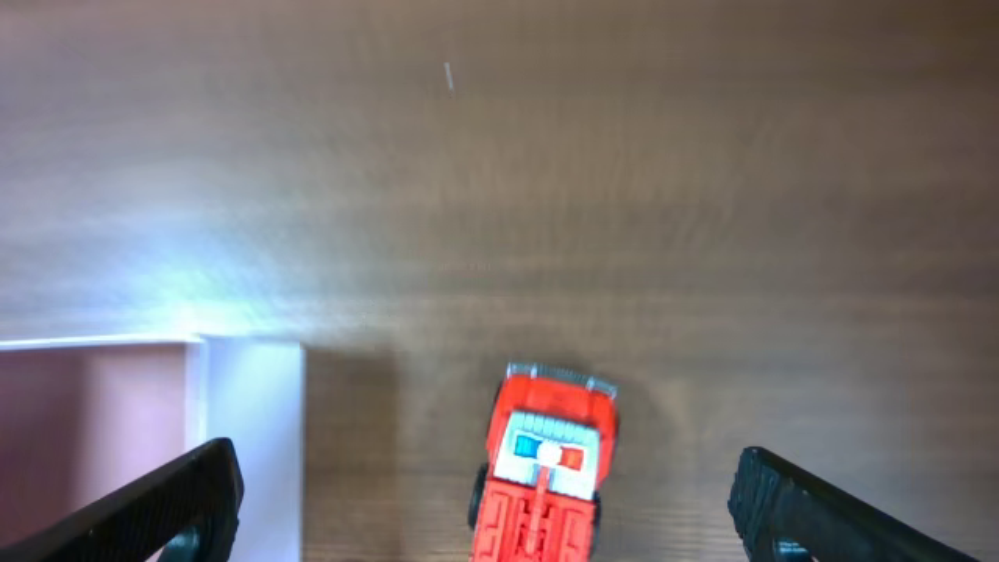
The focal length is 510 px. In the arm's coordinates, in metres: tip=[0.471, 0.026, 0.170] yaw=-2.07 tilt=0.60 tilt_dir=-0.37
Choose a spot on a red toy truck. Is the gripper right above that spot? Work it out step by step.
Red toy truck: at (553, 423)
Where the gripper would land: (520, 408)
Error right in the picture ≈ 0.015 m
Error up in the picture ≈ -0.006 m
Picture right, in the arm's axes = (cos(yaw), sin(yaw)) = (cos(-2.07), sin(-2.07)) = (-0.479, -0.878)
Picture up, in the arm's axes = (-sin(yaw), cos(yaw)) = (0.878, -0.479)
Move = error right × picture right + error up × picture up = 0.015 × (-0.479, -0.878) + (-0.006) × (0.878, -0.479) = (-0.012, -0.010) m
New position = tip + move = (0.471, 0.026) + (-0.012, -0.010) = (0.459, 0.016) m
Length of the move = √((-0.012)² + (-0.010)²) = 0.016 m
Lined up (within 0.02 m)? 0.016 < 0.02, so yes
